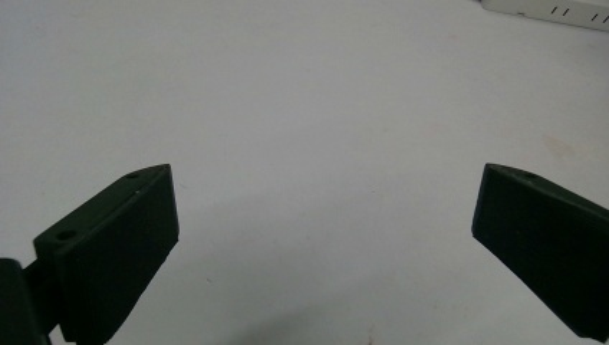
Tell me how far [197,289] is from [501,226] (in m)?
0.122

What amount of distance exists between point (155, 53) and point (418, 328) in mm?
247

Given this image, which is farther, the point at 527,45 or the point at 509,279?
the point at 527,45

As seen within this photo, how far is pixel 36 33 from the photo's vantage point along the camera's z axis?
9.11 inches

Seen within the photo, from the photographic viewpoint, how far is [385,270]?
0.156 m

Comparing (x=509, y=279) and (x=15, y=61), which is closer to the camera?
(x=509, y=279)

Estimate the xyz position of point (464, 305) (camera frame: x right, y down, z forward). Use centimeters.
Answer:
(7.7, 6.4, 15.0)

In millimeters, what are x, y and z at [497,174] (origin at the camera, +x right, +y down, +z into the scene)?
(54, 1, 86)

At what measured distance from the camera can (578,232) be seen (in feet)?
0.218

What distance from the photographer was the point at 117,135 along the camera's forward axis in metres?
0.185

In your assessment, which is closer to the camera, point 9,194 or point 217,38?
point 9,194

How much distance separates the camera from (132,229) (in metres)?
0.071

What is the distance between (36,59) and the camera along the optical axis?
0.705 feet

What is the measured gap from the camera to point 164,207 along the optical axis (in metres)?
0.084

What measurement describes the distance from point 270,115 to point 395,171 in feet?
0.292

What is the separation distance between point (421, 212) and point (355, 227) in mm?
42

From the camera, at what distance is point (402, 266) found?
0.158 m

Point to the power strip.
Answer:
[552, 12]
